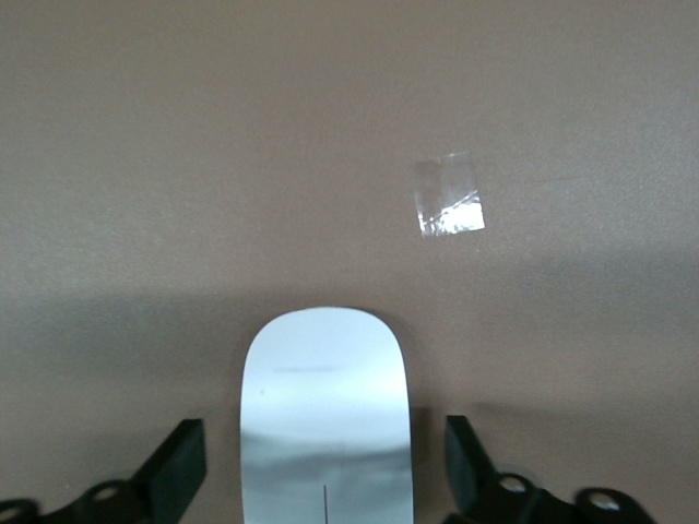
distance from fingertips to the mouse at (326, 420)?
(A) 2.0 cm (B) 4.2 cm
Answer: (A) 2.0 cm
